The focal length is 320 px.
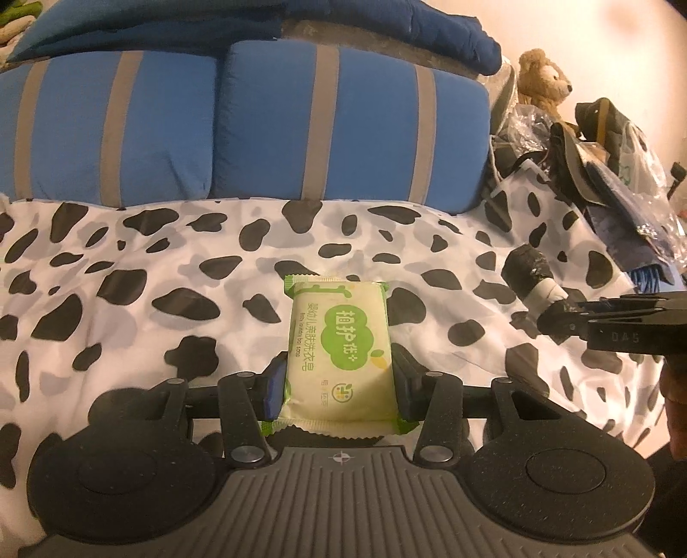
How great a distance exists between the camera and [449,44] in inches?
21.81

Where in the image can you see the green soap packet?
(338, 351)

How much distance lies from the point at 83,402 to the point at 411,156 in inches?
25.84

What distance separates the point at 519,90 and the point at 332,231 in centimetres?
86.2

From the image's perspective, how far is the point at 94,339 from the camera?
265 millimetres

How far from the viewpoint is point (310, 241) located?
52.4cm

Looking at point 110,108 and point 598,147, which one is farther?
point 598,147

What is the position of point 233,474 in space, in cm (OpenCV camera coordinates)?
(-2.2, 3.8, 5.3)

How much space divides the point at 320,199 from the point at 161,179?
11.99 inches

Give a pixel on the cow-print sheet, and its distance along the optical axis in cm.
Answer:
[171,266], 38.2 cm

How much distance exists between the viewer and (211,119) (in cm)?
49.5

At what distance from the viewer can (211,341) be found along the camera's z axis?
31.3cm

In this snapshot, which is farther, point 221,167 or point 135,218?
point 221,167

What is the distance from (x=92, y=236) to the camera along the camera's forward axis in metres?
0.426

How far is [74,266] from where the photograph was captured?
36.4cm

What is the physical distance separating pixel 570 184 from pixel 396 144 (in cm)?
41.6

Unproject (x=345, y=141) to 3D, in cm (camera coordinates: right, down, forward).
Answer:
(0.8, -27.0, 55.3)

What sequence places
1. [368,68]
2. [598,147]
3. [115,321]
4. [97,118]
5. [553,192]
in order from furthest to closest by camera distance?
1. [598,147]
2. [553,192]
3. [368,68]
4. [97,118]
5. [115,321]

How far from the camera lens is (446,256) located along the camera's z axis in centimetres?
52.3
